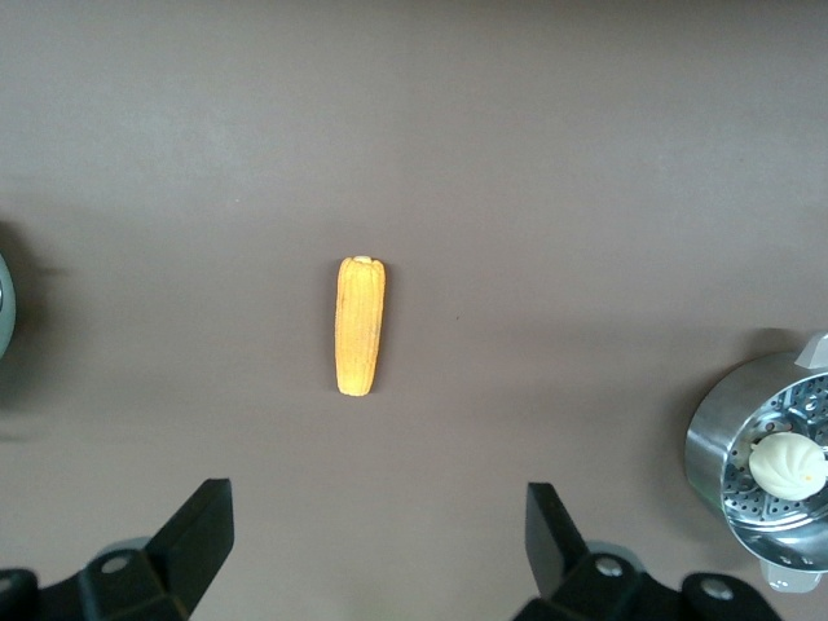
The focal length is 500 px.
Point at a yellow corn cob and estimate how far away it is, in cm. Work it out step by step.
Position in the image: (360, 287)
Endpoints: (353, 395), (363, 257)
Size in the image = √((363 - 353)² + (395 - 257)²) = 138 px
Physical size ≈ 15.4 cm
Distance = focal length × physical size / size in the image = 500 × 15.4 / 138 = 55.8 cm
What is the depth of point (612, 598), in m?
0.10
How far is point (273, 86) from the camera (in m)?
0.53
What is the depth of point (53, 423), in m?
0.60
